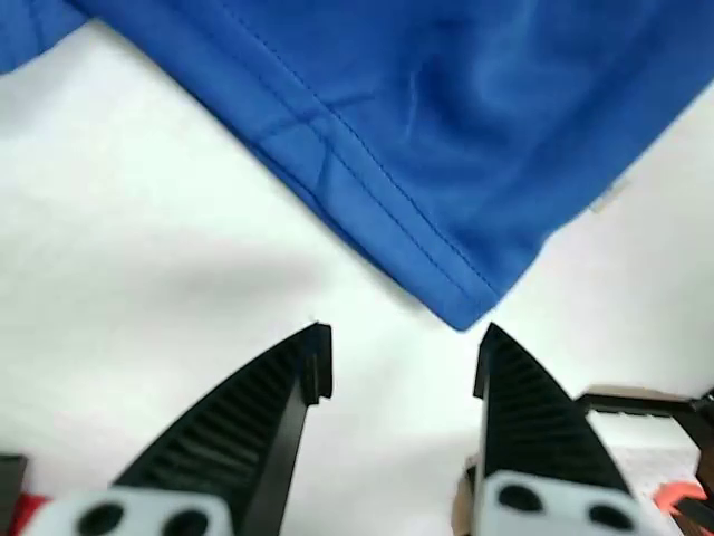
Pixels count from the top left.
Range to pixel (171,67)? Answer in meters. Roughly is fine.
0.13 m
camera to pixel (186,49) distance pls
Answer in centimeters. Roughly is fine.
12 cm
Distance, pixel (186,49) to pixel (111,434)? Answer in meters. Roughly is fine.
0.15 m
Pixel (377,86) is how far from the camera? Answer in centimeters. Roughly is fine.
14 cm
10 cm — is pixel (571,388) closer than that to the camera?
no
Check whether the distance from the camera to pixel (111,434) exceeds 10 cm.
yes
